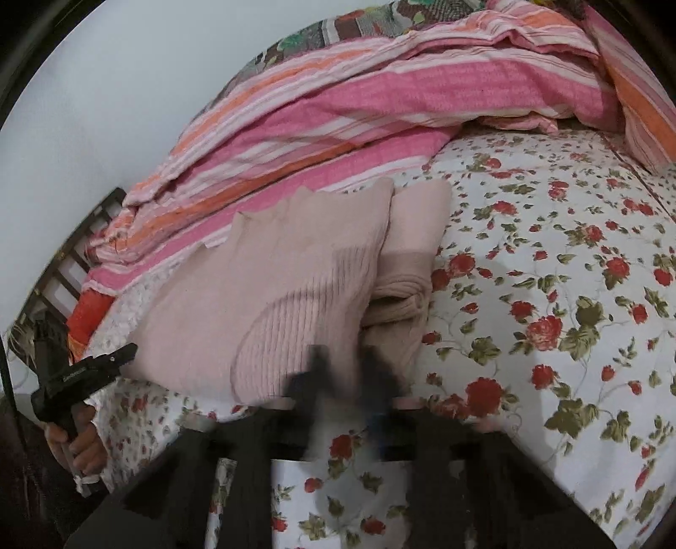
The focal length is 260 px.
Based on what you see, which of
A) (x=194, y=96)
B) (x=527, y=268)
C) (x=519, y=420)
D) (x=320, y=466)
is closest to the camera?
(x=519, y=420)

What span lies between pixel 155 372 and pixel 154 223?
19.87 inches

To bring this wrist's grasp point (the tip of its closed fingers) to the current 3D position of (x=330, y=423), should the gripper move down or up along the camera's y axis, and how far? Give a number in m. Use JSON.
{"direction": "down", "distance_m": 0.032}

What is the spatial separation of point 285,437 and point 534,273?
155 millimetres

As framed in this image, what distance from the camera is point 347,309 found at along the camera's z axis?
0.13m

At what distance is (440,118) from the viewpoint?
269 millimetres

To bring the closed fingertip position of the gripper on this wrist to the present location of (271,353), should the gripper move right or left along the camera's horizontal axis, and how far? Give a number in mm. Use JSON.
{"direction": "left", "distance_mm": 41}

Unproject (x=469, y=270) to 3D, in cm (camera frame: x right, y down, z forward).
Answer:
(8.0, -1.1, 15.4)

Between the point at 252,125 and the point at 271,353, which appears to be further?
the point at 252,125

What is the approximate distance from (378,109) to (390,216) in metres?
0.19

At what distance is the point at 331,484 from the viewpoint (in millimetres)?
97

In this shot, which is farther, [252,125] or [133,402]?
[252,125]

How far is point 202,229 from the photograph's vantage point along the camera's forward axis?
48.0 centimetres

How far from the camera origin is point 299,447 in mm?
70

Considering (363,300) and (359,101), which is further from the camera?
(359,101)

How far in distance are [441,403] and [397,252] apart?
0.313 feet

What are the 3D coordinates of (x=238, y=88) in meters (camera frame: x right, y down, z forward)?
(-0.197, -0.374, 0.353)

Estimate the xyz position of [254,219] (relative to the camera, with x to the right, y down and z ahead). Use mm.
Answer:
(-129, -100, 355)

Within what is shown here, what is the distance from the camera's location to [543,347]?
0.10 metres

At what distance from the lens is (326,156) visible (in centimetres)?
36.1

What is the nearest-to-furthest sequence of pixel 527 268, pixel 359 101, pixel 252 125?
1. pixel 527 268
2. pixel 359 101
3. pixel 252 125

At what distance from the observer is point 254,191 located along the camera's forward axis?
0.44 m

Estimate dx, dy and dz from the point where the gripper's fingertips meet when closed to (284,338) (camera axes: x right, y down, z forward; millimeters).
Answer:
(-33, -9, 9)

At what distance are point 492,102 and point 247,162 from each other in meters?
0.38

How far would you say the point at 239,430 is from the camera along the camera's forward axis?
68 mm

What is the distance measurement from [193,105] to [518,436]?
96.2 cm

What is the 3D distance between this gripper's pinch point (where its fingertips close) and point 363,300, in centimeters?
3.2
